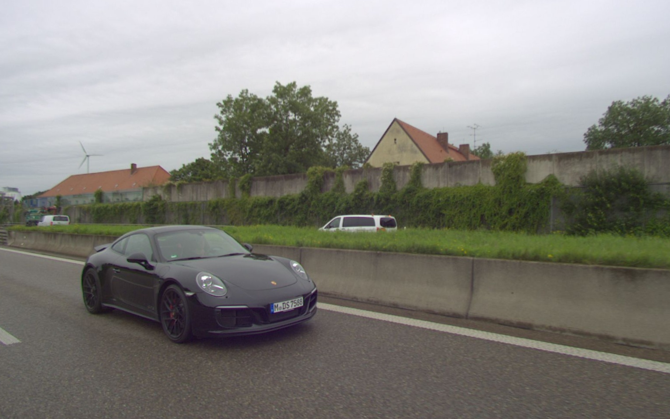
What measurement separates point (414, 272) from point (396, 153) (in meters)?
38.3

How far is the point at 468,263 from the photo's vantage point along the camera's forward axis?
6.13 meters

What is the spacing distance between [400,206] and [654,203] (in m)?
16.5

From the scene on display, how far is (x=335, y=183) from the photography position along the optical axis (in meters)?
40.0

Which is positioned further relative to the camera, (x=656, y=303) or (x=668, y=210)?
(x=668, y=210)

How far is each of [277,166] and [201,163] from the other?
28.3 metres

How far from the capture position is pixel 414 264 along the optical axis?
672cm

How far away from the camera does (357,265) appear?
7454mm

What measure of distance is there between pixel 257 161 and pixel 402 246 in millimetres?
43167

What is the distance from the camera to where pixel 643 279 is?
4805 millimetres

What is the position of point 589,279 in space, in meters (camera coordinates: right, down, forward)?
(3.02, 0.81, 5.14)

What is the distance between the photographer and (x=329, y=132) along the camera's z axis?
154ft

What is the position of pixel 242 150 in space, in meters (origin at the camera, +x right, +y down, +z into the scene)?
(-10.88, -6.73, 51.12)

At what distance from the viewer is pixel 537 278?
551 centimetres

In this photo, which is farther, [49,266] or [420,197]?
[420,197]

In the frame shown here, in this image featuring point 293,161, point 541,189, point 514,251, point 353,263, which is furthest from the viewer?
point 293,161

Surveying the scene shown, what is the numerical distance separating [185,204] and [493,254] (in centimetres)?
5108

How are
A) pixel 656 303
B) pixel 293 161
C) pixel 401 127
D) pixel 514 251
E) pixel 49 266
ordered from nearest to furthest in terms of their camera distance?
pixel 656 303 < pixel 514 251 < pixel 49 266 < pixel 401 127 < pixel 293 161

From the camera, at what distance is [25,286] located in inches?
379

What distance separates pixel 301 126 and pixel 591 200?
31.0 m

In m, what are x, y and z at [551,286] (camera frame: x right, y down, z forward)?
(2.69, 0.92, 5.41)

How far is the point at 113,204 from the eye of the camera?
6720 cm

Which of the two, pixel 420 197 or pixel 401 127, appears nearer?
pixel 420 197
